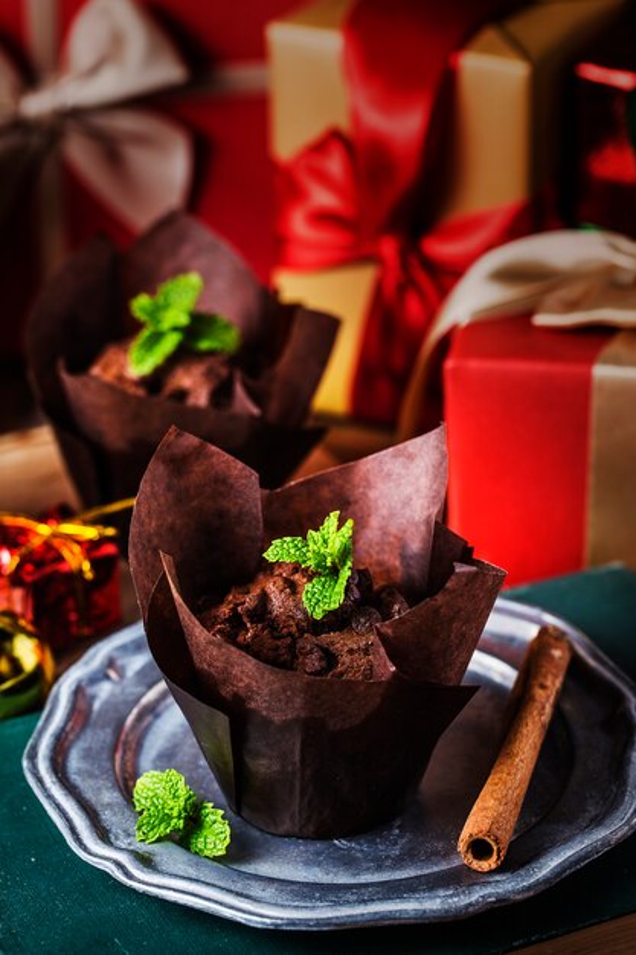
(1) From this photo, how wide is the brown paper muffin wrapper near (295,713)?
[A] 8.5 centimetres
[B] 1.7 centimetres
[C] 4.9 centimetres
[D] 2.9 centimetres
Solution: A
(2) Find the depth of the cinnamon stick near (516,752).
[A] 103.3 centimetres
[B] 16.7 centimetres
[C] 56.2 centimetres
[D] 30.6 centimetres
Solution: C
